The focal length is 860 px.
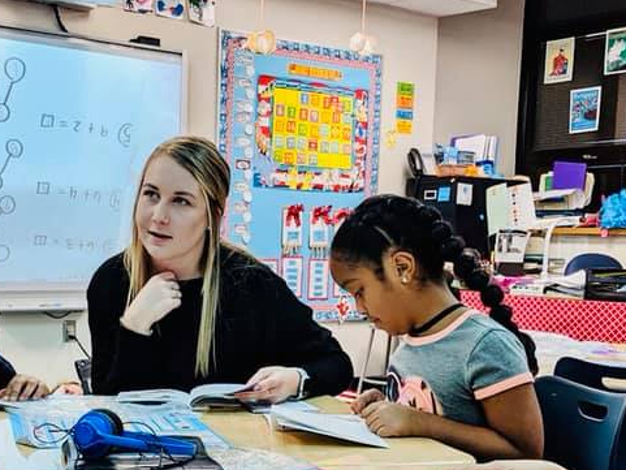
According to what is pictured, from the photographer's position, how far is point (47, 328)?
149 inches

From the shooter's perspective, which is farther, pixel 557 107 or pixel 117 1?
pixel 557 107

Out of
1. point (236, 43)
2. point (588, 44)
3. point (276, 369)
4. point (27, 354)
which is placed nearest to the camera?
point (276, 369)

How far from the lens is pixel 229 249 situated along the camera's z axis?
2.17m

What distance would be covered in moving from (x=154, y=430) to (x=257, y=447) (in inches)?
7.3

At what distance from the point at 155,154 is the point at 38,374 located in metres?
2.02

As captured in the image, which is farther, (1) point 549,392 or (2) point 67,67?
(2) point 67,67

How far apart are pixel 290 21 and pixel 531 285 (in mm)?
1853

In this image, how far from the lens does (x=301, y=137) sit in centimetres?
467

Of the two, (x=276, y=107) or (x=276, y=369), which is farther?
(x=276, y=107)

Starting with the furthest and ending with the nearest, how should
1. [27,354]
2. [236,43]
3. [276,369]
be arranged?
[236,43] → [27,354] → [276,369]

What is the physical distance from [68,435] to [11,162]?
2524mm

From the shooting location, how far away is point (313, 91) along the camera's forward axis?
473 cm

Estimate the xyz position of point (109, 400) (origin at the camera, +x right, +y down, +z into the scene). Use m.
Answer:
(-0.43, 0.35, 1.78)

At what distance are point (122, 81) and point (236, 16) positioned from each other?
78 centimetres

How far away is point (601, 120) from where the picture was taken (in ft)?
18.6

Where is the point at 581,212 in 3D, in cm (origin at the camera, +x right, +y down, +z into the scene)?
(160, -12, 547)

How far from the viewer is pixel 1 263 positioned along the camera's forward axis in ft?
11.9

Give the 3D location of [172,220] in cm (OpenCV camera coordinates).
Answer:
(-33, -3, 202)

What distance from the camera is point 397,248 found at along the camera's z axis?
70.6 inches

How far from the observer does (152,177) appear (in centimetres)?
204

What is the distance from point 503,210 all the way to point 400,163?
25.4 inches

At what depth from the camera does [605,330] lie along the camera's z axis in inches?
140
